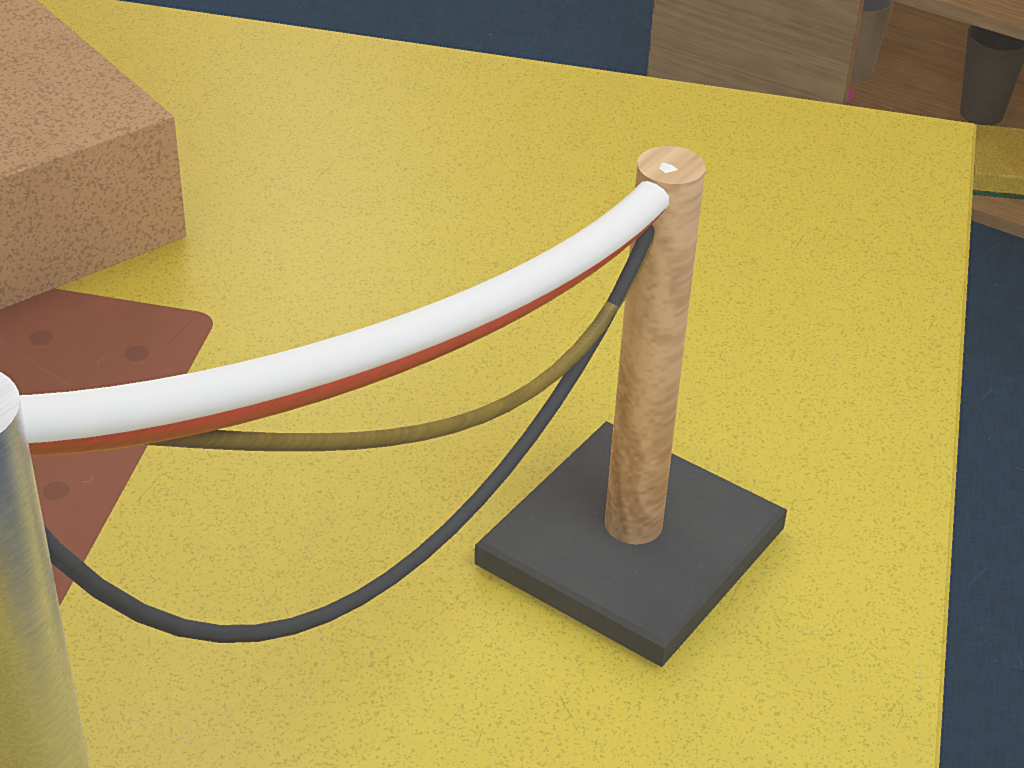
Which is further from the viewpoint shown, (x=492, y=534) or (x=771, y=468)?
(x=771, y=468)

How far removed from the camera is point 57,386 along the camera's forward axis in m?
0.820

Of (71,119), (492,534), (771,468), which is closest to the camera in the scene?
(492,534)

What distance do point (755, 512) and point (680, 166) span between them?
0.596 feet

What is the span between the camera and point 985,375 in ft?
6.410

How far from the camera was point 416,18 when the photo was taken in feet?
8.222

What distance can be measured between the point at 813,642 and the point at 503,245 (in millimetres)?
289

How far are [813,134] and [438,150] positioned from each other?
20.8cm

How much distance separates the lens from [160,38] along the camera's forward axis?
106.0cm

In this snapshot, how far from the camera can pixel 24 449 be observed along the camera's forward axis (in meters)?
0.387

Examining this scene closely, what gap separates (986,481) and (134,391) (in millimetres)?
1512

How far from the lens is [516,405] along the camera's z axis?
600 millimetres

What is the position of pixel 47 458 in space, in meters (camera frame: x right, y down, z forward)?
(-0.201, 0.032, 0.784)

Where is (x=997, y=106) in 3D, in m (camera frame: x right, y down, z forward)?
(0.612, -0.350, 2.290)

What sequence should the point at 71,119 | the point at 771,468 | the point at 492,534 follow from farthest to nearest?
the point at 71,119, the point at 771,468, the point at 492,534

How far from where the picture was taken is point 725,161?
3.212 ft

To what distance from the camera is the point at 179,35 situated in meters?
1.063

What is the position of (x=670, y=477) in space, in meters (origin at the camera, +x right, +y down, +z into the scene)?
(0.067, 0.039, 0.766)

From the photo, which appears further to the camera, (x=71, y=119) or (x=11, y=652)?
(x=71, y=119)

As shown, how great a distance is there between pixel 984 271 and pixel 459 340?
65.29 inches

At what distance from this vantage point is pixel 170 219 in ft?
2.943

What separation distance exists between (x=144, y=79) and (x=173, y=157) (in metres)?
0.165

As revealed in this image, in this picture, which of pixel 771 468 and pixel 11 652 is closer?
pixel 11 652
